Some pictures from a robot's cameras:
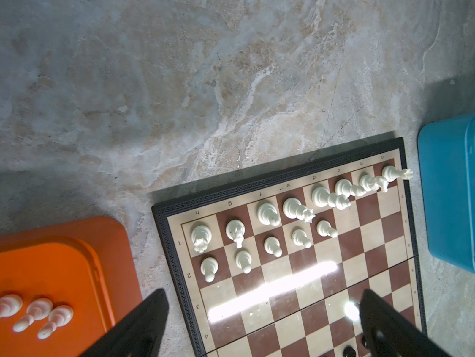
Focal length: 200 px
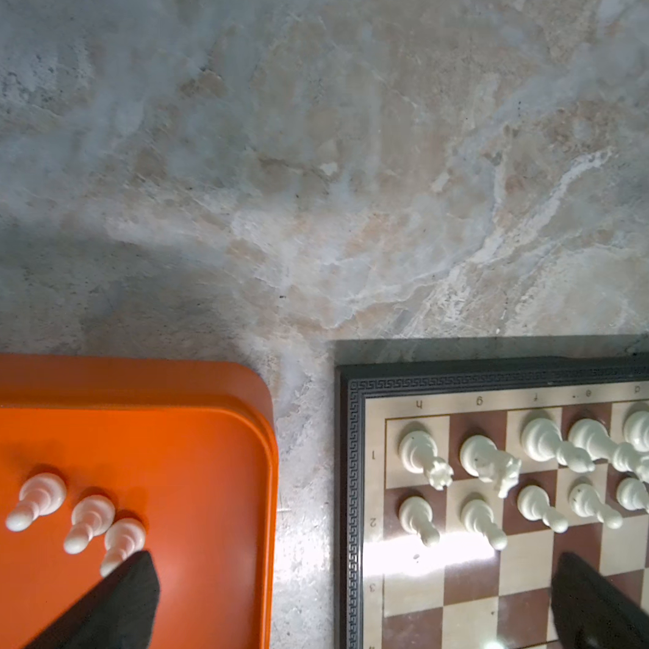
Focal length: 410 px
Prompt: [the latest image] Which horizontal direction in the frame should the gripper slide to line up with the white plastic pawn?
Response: left

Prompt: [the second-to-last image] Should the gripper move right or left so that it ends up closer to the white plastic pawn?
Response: left

